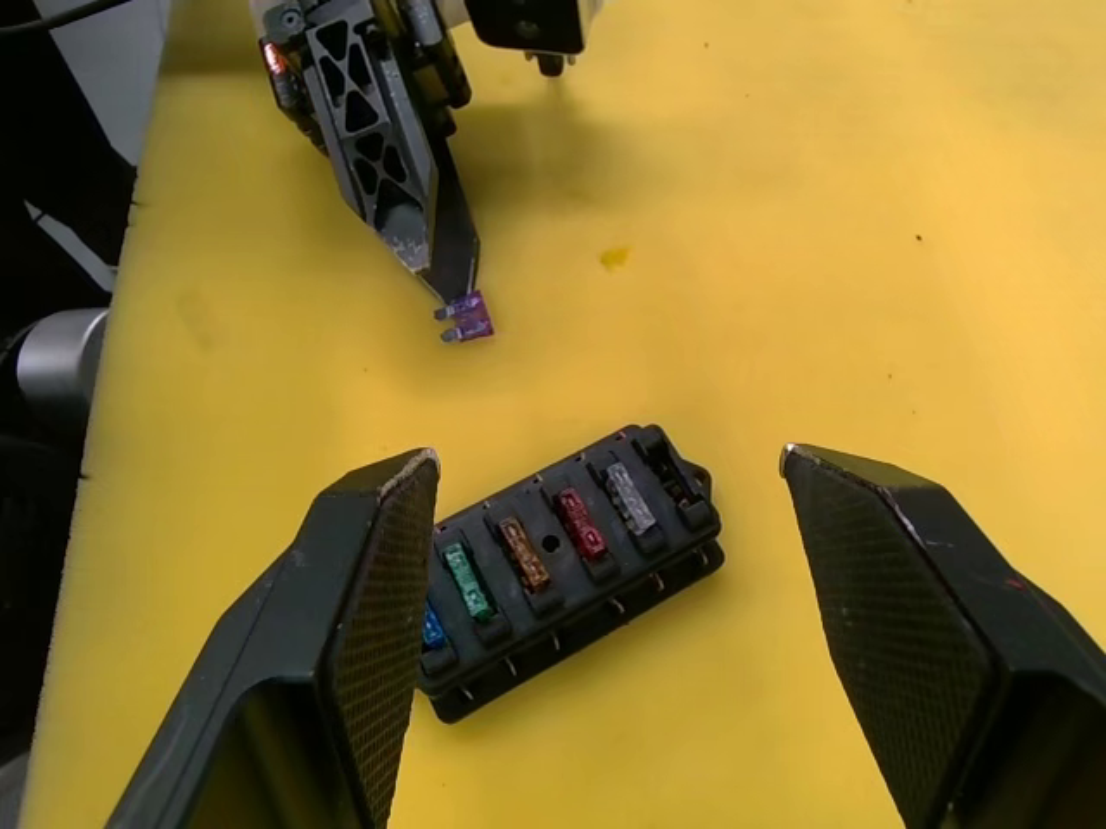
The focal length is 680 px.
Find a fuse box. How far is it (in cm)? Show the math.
Position in the image: (546, 565)
Endpoints: (510, 488), (598, 639)
Apparent size = √((598 - 510)² + (639 - 488)²) = 175 px
True size ≈ 4.8 cm
Distance = focal length × true size / apparent size = 680 × 4.8 / 175 = 18.7 cm
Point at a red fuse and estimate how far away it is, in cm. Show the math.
Position in the image: (590, 543)
Endpoints: (562, 491), (597, 558)
Apparent size = √((597 - 562)² + (558 - 491)²) = 76 px
True size ≈ 2.1 cm
Distance = focal length × true size / apparent size = 680 × 2.1 / 76 = 18.8 cm
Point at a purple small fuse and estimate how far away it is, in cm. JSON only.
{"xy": [470, 318], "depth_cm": 22.9}
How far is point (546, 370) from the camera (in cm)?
22.8
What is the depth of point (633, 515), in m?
0.179
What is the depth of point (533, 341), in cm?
23.2
